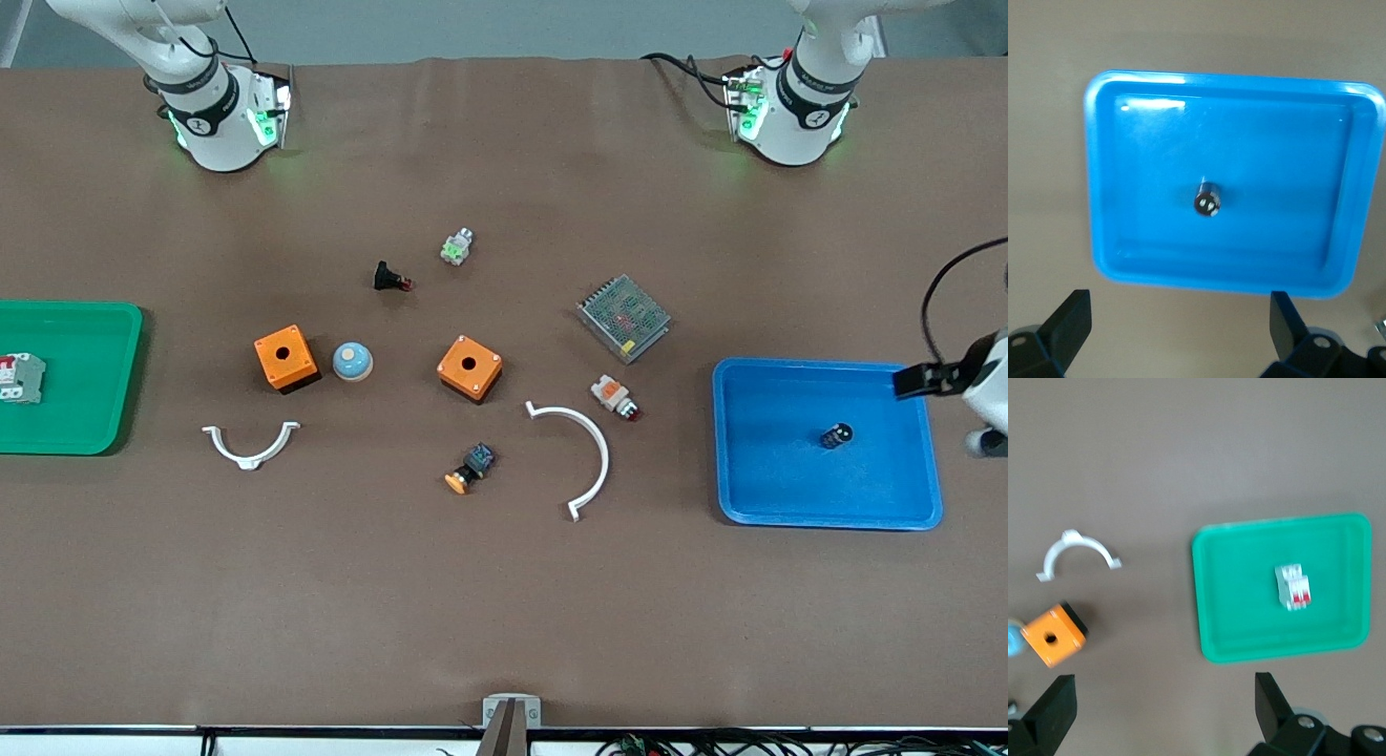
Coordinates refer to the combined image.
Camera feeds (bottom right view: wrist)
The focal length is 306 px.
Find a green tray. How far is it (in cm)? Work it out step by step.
Pixel: (1231, 637)
Endpoints: (1195, 596), (1371, 580)
Apparent span = √((1371 − 1195)² + (596 − 580)²) = 177 px
True span ≈ 33.8 cm
Depth = focal length × true span / apparent span = 306 × 33.8 / 177 = 58.4 cm
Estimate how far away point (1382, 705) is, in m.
0.660
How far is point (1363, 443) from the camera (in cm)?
55.3
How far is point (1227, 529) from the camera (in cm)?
55.1
